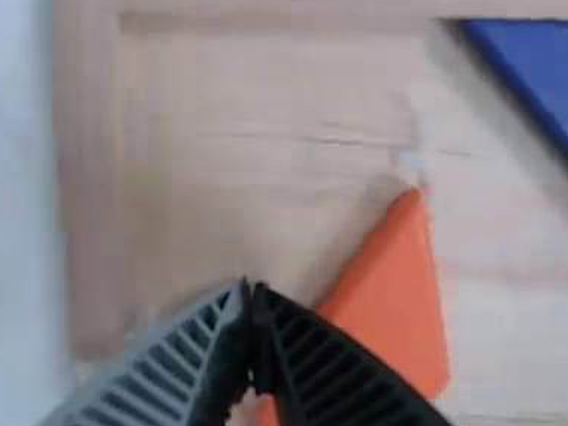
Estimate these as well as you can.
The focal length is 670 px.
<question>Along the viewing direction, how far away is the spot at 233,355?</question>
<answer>0.112 m</answer>
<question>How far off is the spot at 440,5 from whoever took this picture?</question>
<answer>0.100 m</answer>
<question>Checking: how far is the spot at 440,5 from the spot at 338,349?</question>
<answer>0.055 m</answer>
